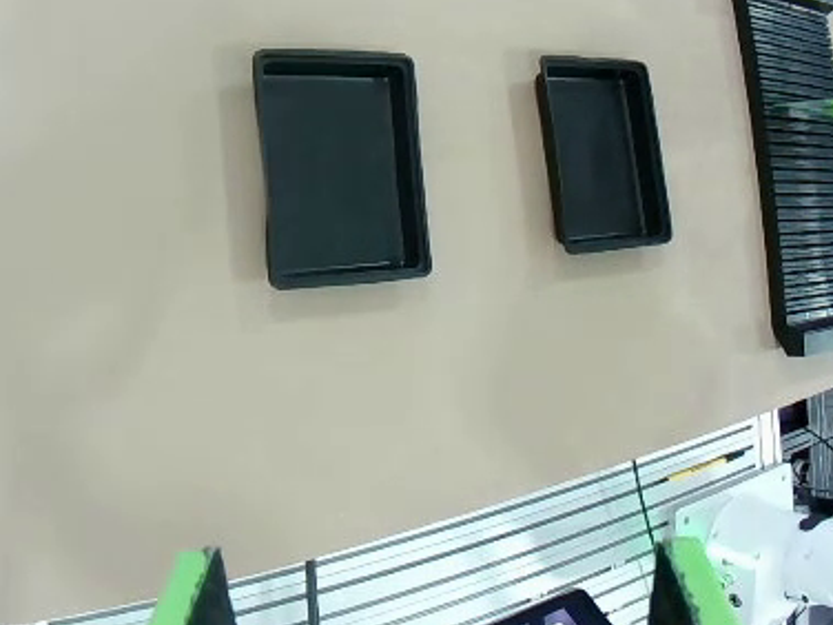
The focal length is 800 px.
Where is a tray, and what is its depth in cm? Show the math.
Pixel: (340, 142)
Edges: (333, 52), (350, 282)
Apparent size = sqrt((350 - 333)^2 + (282 - 52)^2) = 231 px
Physical size: about 18.9 cm
Depth = focal length * physical size / apparent size = 800 * 18.9 / 231 = 65.5 cm
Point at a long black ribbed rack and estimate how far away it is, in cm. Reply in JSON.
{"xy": [783, 9], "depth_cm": 90.8}
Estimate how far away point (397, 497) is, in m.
0.675
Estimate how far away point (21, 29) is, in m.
0.529
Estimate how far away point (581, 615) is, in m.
0.896
